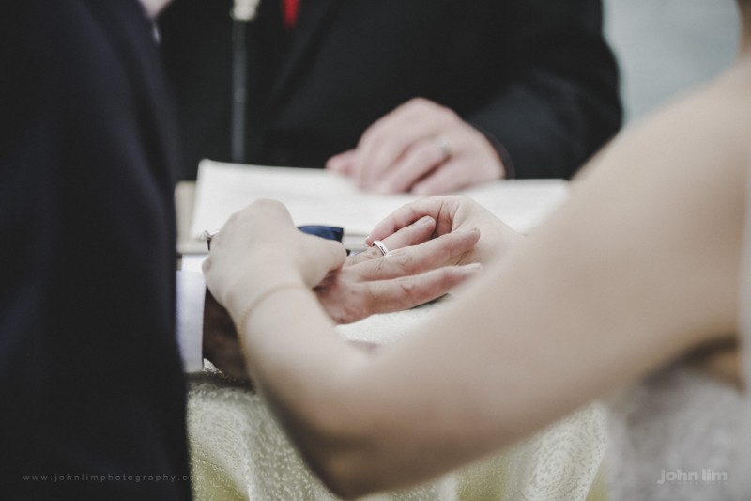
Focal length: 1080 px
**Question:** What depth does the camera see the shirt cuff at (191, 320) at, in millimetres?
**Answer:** 933

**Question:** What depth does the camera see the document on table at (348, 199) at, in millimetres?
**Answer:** 1247

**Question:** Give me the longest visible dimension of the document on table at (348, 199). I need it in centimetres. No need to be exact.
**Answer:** 42

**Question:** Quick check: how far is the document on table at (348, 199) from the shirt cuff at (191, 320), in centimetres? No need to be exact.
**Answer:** 36

